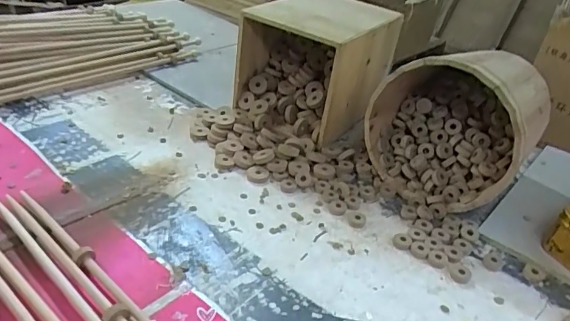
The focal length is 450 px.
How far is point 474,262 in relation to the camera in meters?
0.603

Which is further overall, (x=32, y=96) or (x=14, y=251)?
(x=32, y=96)

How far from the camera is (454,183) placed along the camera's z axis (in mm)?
684

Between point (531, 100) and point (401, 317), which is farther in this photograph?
point (531, 100)

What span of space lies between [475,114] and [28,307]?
0.657 m

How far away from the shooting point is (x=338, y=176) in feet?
2.384

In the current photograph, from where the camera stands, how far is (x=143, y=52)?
1.002 meters

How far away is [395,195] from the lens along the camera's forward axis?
708 mm

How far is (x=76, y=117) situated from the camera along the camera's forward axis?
82.4 centimetres

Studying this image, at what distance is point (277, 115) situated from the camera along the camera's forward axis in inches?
32.35

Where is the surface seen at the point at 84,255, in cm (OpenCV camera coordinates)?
(-22.7, 10.7, 51.3)

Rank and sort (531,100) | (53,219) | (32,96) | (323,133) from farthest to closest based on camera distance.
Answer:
(32,96) → (323,133) → (531,100) → (53,219)

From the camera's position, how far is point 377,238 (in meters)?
0.631

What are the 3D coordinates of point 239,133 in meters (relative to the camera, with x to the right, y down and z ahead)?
(-0.080, -0.047, 0.786)

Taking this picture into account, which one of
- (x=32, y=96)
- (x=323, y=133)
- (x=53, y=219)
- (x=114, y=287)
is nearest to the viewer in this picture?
(x=114, y=287)

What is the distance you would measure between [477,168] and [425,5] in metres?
1.957

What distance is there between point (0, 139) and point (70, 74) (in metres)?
0.221

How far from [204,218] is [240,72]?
12.01 inches

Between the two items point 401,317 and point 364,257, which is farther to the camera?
point 364,257

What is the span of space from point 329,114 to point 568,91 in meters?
1.584

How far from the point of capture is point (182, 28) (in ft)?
3.588

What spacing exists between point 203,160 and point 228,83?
359 mm

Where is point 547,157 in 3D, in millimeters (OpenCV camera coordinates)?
(486, -6, 839)
